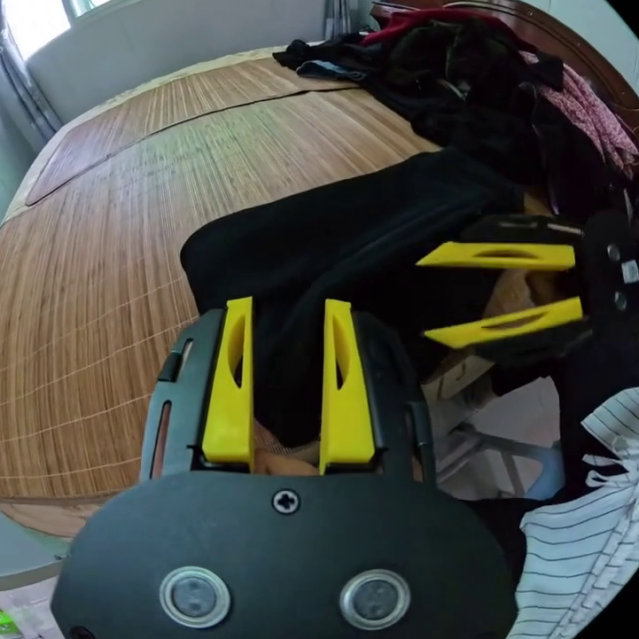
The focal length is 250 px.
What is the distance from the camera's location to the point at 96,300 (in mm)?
320

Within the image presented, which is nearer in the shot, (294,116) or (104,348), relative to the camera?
(104,348)

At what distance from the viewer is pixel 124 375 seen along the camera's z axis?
0.28 meters

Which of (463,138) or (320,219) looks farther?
(463,138)

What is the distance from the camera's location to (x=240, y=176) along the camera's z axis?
0.43 m

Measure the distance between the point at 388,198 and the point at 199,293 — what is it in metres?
0.31

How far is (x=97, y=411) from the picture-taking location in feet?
0.84

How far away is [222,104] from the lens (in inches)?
22.52

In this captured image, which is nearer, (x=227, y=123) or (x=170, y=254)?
(x=170, y=254)

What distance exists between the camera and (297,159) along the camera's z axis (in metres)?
0.46

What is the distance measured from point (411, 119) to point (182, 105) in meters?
0.77

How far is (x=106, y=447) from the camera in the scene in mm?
238

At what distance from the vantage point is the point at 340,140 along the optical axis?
1.626 feet

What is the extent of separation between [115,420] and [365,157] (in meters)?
0.66

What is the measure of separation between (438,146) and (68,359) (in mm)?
923

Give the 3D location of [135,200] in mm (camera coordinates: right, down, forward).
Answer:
(-391, -256, 405)

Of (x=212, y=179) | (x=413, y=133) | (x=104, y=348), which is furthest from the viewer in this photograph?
(x=413, y=133)

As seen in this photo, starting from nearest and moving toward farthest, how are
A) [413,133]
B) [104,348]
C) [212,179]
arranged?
[104,348] < [212,179] < [413,133]

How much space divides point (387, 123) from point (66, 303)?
87.2cm

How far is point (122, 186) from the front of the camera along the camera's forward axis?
1.393 ft

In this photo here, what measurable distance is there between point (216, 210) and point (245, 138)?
0.26m

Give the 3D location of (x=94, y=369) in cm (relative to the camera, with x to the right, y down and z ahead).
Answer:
(-33.8, 8.2, 27.8)

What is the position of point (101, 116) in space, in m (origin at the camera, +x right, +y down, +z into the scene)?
(-1.030, -0.995, 0.648)
